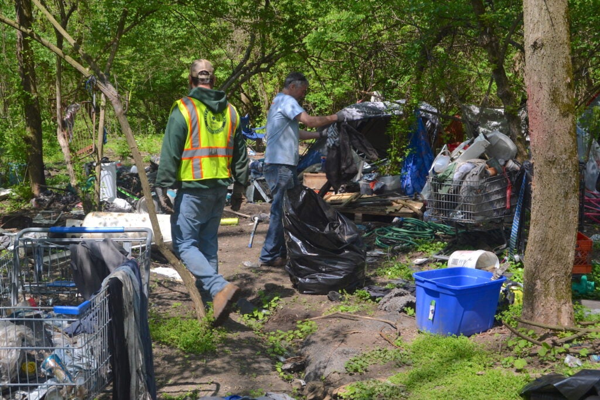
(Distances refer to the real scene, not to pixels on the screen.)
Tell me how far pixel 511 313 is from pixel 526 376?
3.78 feet

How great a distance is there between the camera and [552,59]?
13.9 ft

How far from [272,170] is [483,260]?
94.4 inches

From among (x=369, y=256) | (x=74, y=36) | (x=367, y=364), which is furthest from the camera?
(x=74, y=36)

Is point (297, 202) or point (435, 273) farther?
point (297, 202)

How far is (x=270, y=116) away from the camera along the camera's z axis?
6656mm

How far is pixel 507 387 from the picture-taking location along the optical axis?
3.73m

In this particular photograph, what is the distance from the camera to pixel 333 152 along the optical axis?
768 centimetres

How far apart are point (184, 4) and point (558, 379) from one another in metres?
5.45

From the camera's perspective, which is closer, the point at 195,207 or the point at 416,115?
the point at 195,207

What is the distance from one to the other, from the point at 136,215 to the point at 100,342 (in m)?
4.22

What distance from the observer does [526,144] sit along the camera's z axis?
30.9 ft

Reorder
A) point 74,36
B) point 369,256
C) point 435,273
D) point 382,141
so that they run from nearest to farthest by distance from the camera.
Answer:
point 435,273 → point 369,256 → point 74,36 → point 382,141

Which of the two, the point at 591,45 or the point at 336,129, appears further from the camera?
the point at 591,45

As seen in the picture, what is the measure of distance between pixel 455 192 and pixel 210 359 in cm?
352

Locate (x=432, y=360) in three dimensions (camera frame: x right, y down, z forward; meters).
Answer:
(0.94, 1.14, 4.30)

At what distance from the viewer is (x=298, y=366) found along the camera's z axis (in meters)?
4.61

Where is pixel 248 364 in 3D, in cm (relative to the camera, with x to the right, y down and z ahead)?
(-38, 120, 443)

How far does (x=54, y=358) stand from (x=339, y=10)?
25.4ft

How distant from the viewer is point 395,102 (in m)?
9.71

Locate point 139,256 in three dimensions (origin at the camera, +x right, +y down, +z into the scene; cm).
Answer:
(-102, 36, 384)

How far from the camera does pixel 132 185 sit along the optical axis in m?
11.4

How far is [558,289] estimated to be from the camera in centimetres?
440
